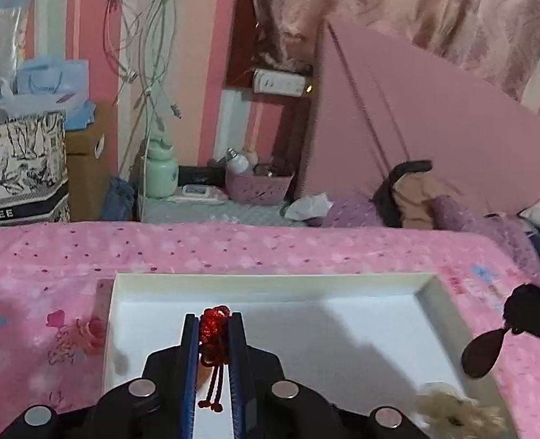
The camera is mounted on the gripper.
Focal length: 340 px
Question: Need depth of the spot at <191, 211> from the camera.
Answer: About 35.4in

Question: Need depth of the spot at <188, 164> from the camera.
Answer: About 38.6in

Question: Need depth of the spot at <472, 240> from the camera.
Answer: About 20.0in

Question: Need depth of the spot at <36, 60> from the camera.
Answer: About 25.4in

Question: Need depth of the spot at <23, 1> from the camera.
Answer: About 21.4in

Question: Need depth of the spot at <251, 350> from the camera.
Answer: About 3.7in

